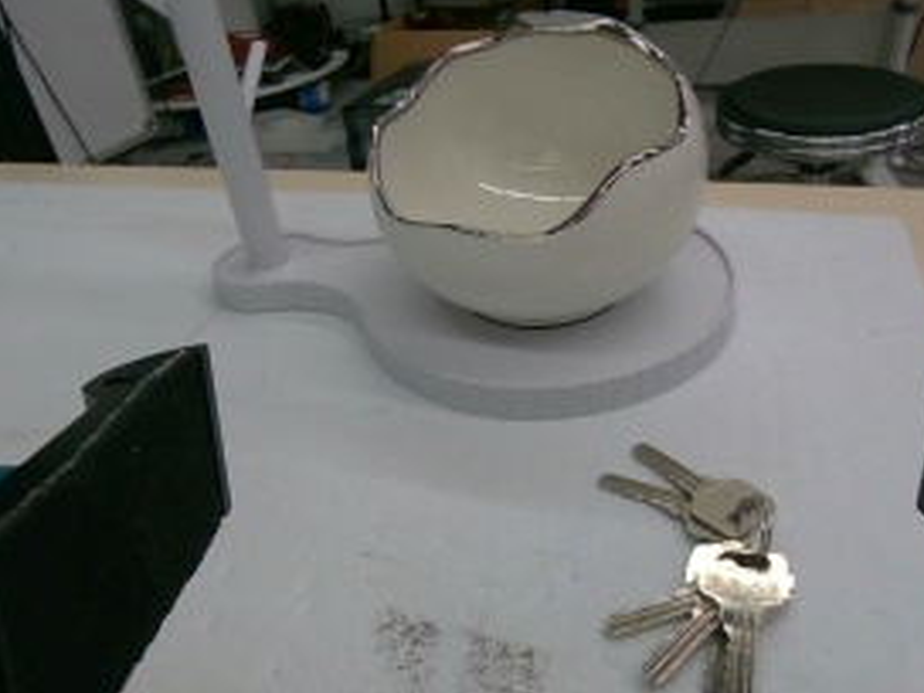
What's the minimum gripper opening that fits around the white egg-shaped bowl located at (538, 191) (mm)?
124
For my depth test, please say which of the white stand located at (545, 358) and the white egg-shaped bowl located at (538, 191) is the farther object.
white egg-shaped bowl
how far is the white egg-shaped bowl located at (538, 191) from the white stand located at (545, 358) in real life
(in mm)
95
